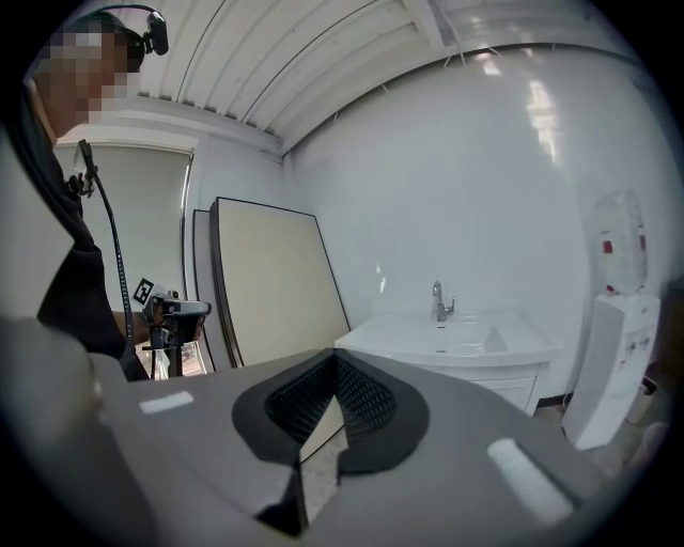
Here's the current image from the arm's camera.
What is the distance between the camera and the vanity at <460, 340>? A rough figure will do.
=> About 0.7 m.
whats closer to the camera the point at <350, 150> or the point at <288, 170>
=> The point at <350, 150> is nearer.
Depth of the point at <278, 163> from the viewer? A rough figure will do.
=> Looks like 1.8 m.
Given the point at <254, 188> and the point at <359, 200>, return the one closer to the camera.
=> The point at <359, 200>.
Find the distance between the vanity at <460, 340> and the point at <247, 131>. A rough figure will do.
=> 2.6 m or so.
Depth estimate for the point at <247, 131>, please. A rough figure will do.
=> The point at <247, 131> sits about 1.3 m away.
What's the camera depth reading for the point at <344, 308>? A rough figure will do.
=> Close to 1.4 m.
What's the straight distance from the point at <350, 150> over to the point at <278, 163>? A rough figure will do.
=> It comes to 1.0 m.
